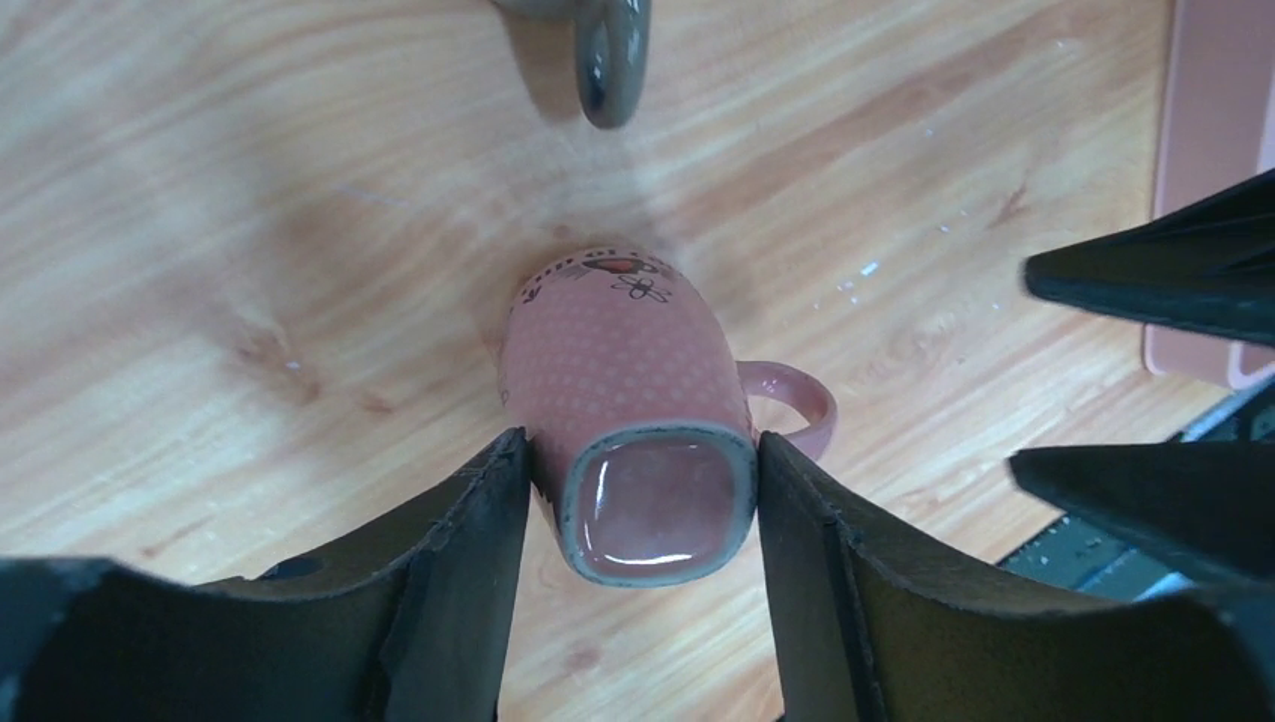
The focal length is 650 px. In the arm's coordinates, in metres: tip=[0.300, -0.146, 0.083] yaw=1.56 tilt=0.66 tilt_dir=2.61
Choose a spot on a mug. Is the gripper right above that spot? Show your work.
Mug: pixel (626, 387)
Spot straight below the gripper: (643, 443)
Offset right in the picture: about -0.006 m
Offset up in the picture: about 0.016 m
Picture right, in the arm's axes = (cos(yaw), sin(yaw)) = (cos(1.56), sin(1.56)) = (0.011, 1.000)
Picture up, in the arm's axes = (-sin(yaw), cos(yaw)) = (-1.000, 0.011)
Move = offset right * picture right + offset up * picture up = -0.006 * (0.011, 1.000) + 0.016 * (-1.000, 0.011) = (-0.016, -0.006) m
New position = tip + move = (0.300, -0.146) + (-0.016, -0.006) = (0.284, -0.152) m
Length of the move = sqrt((-0.016)^2 + (-0.006)^2) = 0.017 m
Lined up (within 0.02 m)? 0.017 < 0.02, so yes
